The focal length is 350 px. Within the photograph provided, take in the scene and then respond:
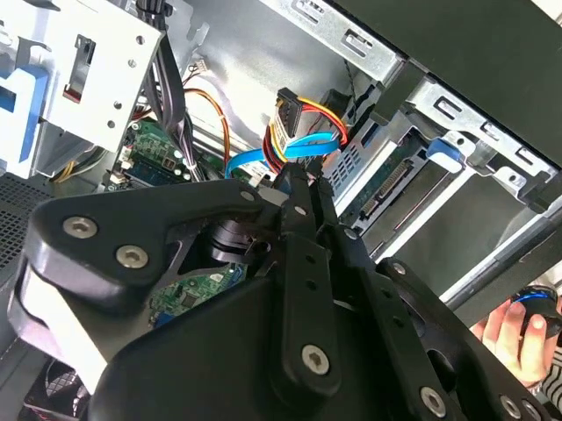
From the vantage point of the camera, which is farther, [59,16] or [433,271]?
[433,271]

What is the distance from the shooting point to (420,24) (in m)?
0.122

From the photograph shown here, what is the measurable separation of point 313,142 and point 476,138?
4.05 inches

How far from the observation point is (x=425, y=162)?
0.564 feet

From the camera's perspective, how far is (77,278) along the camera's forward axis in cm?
6.3

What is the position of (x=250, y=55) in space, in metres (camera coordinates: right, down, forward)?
(-0.024, -0.127, 0.287)

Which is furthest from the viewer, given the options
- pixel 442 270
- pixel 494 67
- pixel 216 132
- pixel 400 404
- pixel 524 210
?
pixel 216 132

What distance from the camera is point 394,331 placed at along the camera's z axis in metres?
0.079

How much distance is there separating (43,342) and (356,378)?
0.065 metres

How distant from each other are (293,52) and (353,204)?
0.157 m

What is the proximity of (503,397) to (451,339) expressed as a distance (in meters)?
0.019

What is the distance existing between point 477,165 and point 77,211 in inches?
6.82

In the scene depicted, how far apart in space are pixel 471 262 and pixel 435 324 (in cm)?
12.8

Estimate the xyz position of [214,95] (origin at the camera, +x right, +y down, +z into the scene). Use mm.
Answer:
(-56, -99, 304)

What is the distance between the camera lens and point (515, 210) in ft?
0.621

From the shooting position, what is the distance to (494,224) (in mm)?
204

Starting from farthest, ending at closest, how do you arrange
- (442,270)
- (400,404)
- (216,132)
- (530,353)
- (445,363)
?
(530,353) → (216,132) → (442,270) → (445,363) → (400,404)

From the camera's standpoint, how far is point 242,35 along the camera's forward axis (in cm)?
27.9

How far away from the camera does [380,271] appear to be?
11.8 cm

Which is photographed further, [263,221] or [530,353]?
[530,353]

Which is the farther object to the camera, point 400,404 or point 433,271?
point 433,271

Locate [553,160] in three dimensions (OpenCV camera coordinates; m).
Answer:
(0.117, -0.021, 0.147)

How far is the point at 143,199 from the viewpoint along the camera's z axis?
0.283 ft
